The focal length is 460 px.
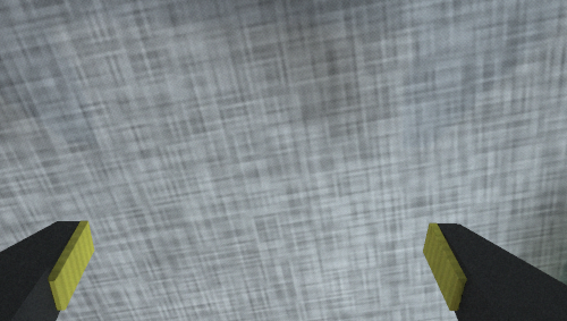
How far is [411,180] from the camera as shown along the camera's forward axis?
0.123 m

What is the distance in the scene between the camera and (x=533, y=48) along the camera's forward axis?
0.107m

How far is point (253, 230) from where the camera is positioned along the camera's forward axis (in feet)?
0.425

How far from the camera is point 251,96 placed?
110 millimetres

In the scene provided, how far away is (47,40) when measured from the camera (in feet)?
0.332

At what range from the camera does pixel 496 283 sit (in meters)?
0.085

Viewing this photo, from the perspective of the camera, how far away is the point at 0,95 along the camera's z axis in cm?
10.7

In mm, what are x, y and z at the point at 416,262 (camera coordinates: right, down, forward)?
(39, 30, 137)

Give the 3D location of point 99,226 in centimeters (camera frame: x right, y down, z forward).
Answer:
(-5.2, 1.8, 12.7)

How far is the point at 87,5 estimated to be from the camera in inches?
3.85

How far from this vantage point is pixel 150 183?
0.396 feet
